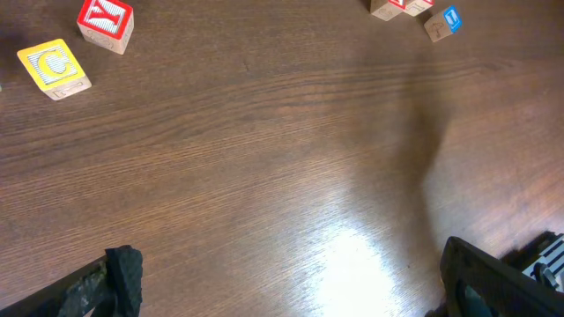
> Relative to the cube at 104,21, which way, left or right in the camera view, is the gripper's sideways misalignment?
Right
> As seen from the camera, a string stretched from the cube at 104,21 to the gripper would run in which direction, right or left?
Right
> Would an arrow drawn from the gripper pointing toward the yellow-faced block at 49,62 aim to the right or left?
Left
